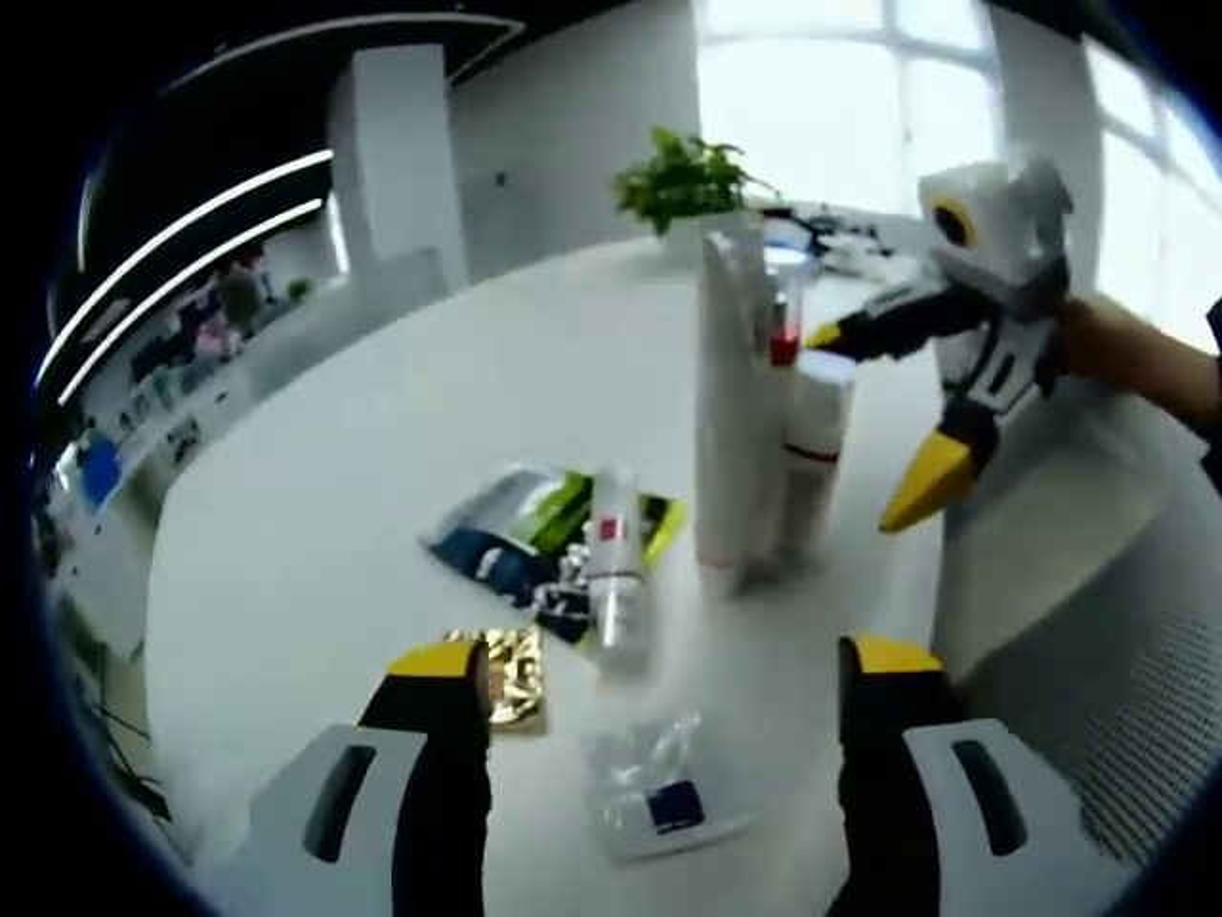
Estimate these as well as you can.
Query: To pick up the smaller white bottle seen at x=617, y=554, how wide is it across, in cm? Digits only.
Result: 2.9
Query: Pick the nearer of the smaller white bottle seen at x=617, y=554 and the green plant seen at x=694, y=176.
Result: smaller white bottle
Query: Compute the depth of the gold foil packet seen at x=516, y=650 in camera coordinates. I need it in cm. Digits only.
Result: 19.5
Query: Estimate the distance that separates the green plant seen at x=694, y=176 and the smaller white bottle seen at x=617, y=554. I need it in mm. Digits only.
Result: 953
